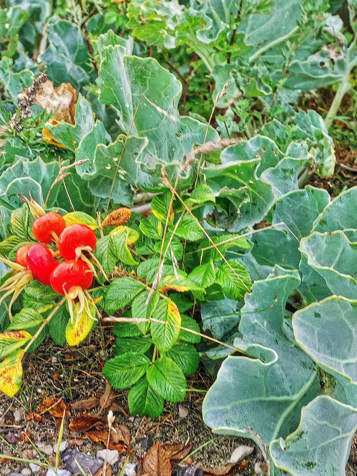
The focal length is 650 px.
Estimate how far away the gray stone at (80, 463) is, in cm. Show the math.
Edges: (61, 455), (98, 470)
Real size ≈ 2.6 cm
Apparent size = sqrt((98 - 61)^2 + (470 - 455)^2) = 40 px
Depth = focal length * real size / apparent size = 650 * 2.6 / 40 = 42.2 cm
